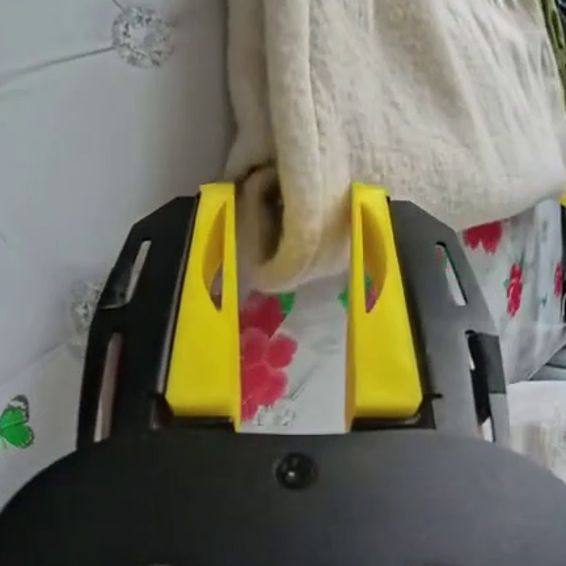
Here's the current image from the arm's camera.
Estimate the camera's range to the point at (269, 345). No need to be exact.
About 254 mm
Work out which of the point at (249, 387) and the point at (540, 338) is closer to the camera.
The point at (249, 387)
Okay, how far behind the point at (29, 301) does the point at (528, 305) sit? No need to be exact.
About 421 mm
farther from camera: the point at (511, 287) or the point at (97, 275)?
The point at (511, 287)
